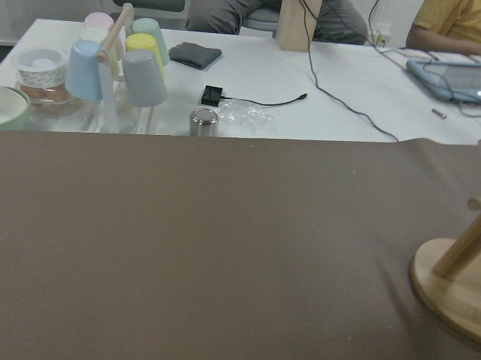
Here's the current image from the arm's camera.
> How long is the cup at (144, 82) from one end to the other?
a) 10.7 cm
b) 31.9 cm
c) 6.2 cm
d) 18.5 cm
a)
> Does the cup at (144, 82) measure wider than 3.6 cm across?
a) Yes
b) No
a)
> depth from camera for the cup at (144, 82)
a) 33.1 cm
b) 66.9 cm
b)
